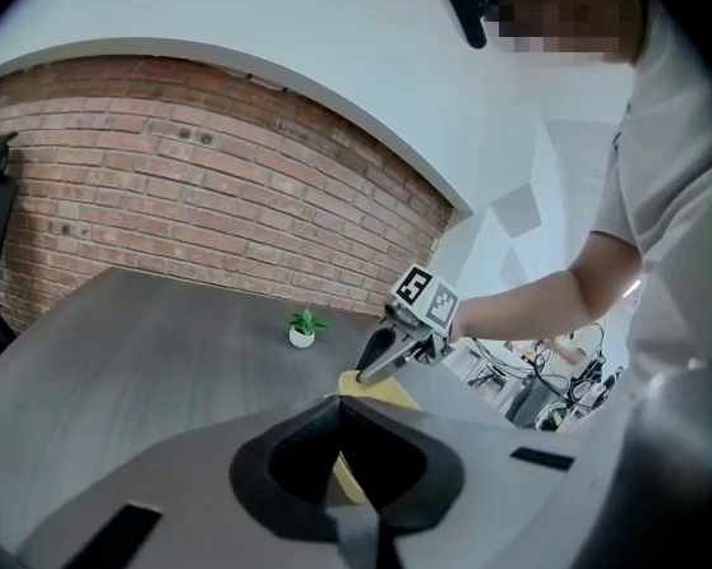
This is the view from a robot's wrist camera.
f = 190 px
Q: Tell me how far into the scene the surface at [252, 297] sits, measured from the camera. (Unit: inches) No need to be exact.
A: 23 inches
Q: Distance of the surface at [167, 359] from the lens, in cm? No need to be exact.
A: 23 centimeters
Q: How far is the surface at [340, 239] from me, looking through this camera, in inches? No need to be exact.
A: 29 inches
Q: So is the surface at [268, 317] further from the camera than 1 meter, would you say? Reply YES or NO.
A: NO
